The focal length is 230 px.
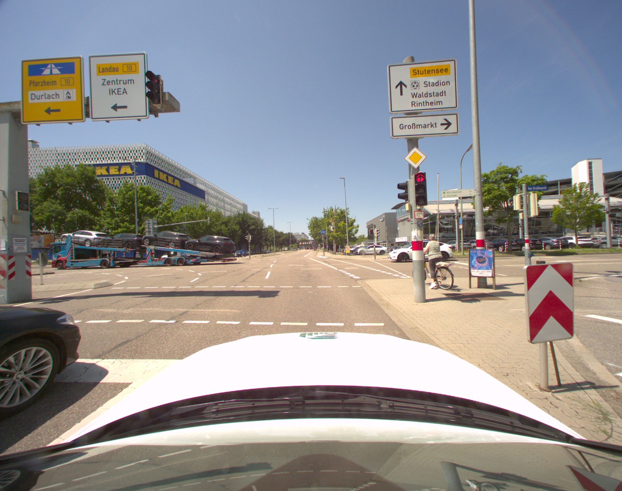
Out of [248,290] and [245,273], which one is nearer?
[248,290]

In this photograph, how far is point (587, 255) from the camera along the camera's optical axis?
1771 centimetres

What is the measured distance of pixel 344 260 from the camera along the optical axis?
23.4 metres

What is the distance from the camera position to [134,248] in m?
23.4

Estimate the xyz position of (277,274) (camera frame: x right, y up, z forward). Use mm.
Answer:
(-2012, -1586, 12299)

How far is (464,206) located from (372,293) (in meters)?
46.4

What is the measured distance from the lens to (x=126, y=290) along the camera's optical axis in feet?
28.0

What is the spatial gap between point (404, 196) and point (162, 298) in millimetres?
7535

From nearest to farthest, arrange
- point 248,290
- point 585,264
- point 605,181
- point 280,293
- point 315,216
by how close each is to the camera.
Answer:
point 280,293
point 248,290
point 585,264
point 315,216
point 605,181

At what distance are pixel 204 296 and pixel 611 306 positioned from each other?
9958 mm

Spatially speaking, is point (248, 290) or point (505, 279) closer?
point (248, 290)

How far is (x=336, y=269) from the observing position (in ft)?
46.2

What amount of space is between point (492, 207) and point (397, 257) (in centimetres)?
1003

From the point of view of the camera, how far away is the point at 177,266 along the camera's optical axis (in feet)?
73.3

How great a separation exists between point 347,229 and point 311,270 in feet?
55.6

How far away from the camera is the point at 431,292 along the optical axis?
7009mm

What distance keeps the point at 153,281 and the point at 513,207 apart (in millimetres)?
15544

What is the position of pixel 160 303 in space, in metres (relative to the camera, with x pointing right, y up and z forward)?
(-4.26, -1.60, 6.39)

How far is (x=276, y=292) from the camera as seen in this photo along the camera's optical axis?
302 inches

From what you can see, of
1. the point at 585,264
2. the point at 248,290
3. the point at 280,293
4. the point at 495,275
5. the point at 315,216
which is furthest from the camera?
the point at 315,216

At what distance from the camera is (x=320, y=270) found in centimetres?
1379

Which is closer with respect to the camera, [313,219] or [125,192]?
[125,192]

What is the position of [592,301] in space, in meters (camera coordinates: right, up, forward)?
(6.55, -1.35, 5.50)
